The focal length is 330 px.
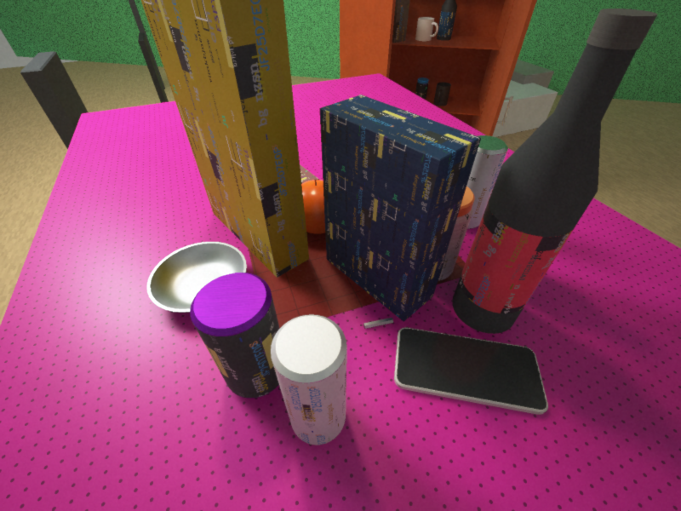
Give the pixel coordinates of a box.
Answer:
[392, 197]

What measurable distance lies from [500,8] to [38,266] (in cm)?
200.6

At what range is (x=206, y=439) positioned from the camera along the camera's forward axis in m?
0.305

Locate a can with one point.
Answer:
(312, 376)

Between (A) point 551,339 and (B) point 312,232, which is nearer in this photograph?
(A) point 551,339

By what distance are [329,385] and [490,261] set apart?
204 mm

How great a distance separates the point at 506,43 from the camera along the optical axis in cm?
134.7

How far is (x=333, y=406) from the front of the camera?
251mm

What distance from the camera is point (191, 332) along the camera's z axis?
0.388 m

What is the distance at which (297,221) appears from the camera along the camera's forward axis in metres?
0.417

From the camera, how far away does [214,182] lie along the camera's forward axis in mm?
465

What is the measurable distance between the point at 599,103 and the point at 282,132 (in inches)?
10.31

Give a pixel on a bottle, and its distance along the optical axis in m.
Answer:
[546,182], 0.256 m

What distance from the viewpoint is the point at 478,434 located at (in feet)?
1.008

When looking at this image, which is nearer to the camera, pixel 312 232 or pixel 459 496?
pixel 459 496

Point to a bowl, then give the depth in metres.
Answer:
[191, 272], 0.452 metres

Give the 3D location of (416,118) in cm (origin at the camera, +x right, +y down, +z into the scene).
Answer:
(7.1, -12.7, 30.5)

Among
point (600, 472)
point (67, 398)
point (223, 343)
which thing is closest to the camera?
point (223, 343)

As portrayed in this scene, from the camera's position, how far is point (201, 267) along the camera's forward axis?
0.459 meters

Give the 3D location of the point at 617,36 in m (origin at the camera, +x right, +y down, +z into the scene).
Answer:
(0.170, -0.135, 0.201)

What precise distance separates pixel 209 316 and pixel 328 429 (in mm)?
137
